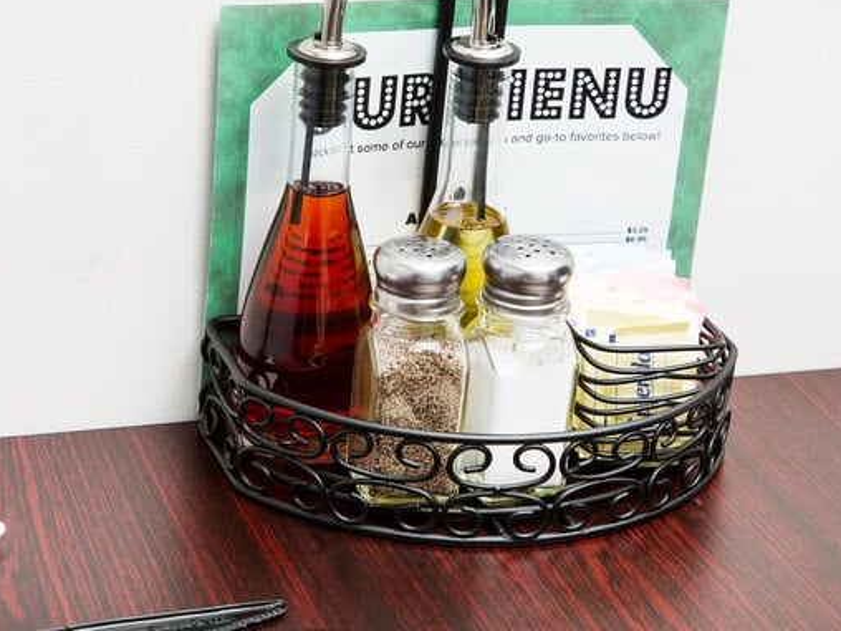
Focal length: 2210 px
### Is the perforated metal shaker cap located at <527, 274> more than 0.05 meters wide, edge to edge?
no

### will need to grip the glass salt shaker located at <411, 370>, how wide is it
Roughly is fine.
0.04 meters

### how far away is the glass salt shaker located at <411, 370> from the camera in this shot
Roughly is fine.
0.88 meters

